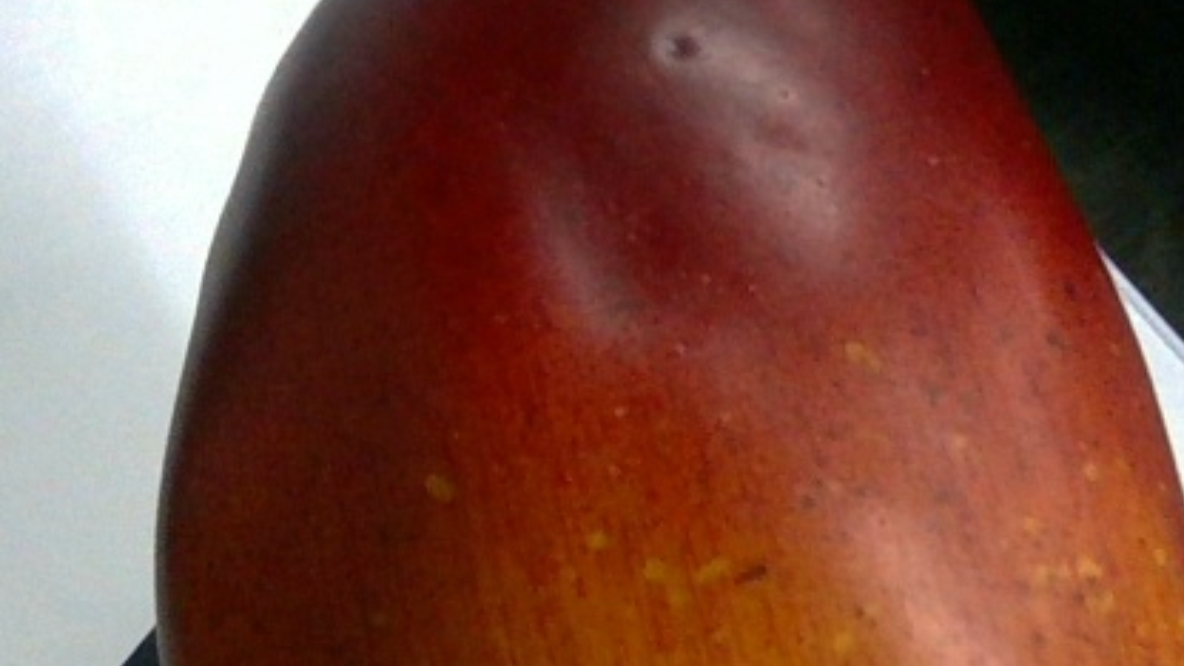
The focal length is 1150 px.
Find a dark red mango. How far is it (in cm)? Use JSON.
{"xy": [675, 482], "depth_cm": 6.1}
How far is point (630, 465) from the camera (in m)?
0.06
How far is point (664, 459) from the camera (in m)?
0.06
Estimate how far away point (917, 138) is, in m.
0.07
